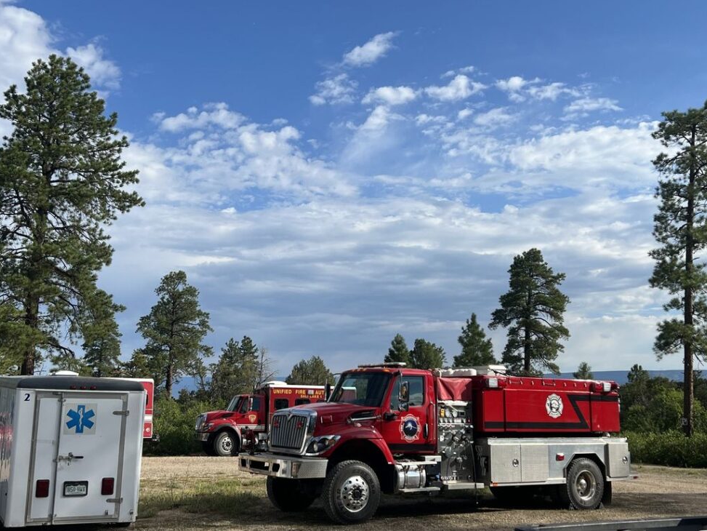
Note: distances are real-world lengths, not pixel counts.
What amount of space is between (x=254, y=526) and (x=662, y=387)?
47041 mm

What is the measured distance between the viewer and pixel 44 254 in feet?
97.4

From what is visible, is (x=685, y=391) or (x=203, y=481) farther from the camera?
(x=685, y=391)

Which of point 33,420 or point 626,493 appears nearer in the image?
point 33,420

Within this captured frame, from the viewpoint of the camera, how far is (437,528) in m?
12.1

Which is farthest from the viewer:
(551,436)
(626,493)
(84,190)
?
(84,190)

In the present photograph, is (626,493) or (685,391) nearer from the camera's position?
(626,493)

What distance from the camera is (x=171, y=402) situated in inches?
1373

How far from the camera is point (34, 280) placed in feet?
97.2

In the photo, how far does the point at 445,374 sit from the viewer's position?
13966 millimetres

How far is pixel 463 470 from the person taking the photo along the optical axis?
44.3 ft

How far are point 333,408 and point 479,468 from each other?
3006 millimetres

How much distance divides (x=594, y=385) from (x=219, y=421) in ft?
52.0

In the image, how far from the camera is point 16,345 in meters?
28.9

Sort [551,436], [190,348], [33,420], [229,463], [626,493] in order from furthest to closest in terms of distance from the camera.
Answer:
1. [190,348]
2. [229,463]
3. [626,493]
4. [551,436]
5. [33,420]

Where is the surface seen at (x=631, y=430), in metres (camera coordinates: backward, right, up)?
(-35.27, 13.20, -7.81)

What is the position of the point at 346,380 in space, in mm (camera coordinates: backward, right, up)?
(-13753, -135, -2139)

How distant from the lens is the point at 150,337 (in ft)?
195

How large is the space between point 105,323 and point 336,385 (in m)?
21.0

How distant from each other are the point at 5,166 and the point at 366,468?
23020 mm

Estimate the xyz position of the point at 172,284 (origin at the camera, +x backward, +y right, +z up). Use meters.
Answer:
(-61.05, -14.94, -1.59)

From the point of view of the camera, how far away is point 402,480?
12.6m

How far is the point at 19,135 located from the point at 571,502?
2724cm
